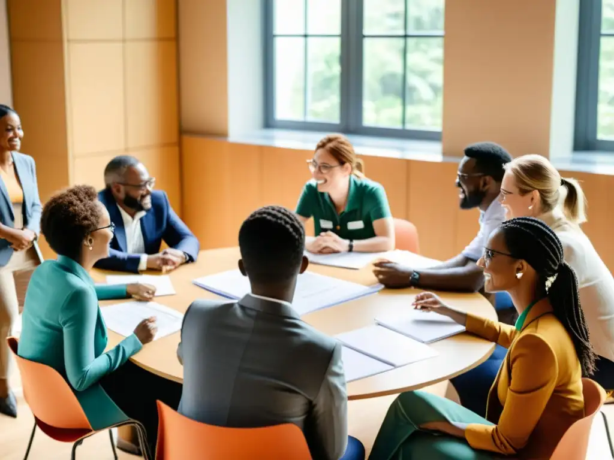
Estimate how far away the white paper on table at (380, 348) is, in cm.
262.7
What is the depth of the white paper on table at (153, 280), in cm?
335.9
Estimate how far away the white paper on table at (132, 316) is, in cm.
291.6
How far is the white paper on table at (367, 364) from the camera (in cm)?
245.9
